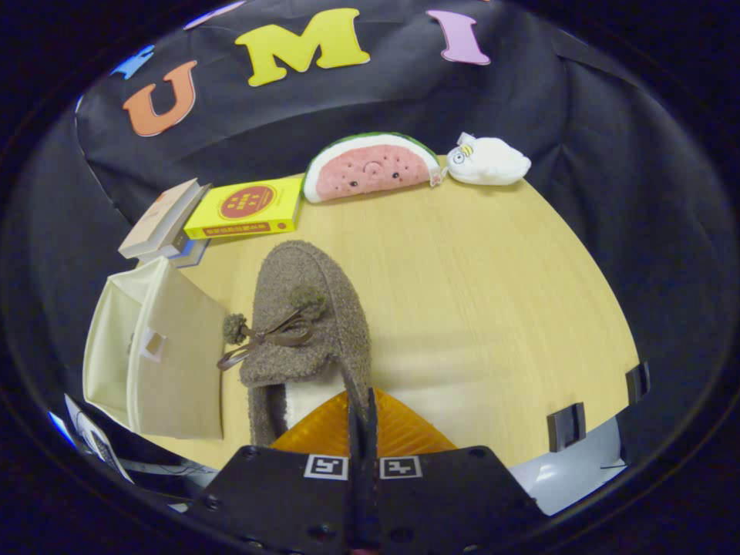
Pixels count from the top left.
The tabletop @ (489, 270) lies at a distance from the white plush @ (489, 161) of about 11 inches.
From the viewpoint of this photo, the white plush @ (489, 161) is 17 inches away.
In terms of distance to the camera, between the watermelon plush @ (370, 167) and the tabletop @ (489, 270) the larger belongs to the watermelon plush.
